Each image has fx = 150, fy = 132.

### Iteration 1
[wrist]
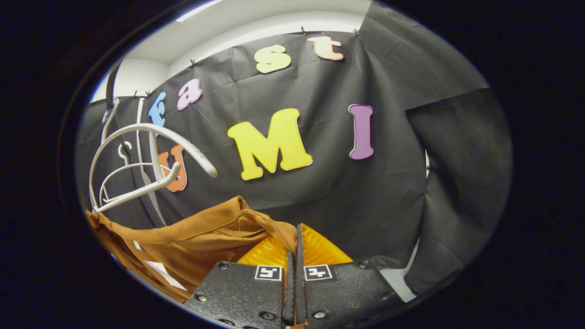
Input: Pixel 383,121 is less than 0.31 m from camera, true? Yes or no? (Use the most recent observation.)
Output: No.

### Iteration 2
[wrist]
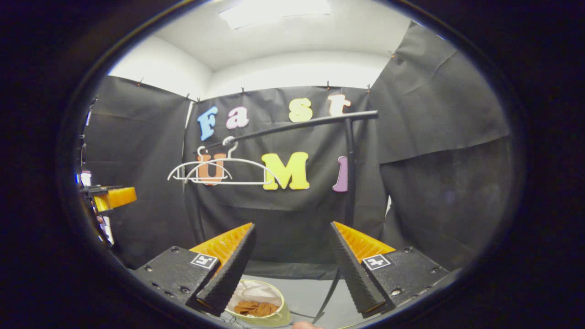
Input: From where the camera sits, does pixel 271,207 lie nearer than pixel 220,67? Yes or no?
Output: Yes.
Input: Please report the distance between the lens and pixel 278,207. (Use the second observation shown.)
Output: 1.094 m.
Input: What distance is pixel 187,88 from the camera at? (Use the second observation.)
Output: 1.370 m.
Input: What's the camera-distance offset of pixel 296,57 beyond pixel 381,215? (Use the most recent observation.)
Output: 0.694 m.
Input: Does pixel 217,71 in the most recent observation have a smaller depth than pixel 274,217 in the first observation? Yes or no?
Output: No.
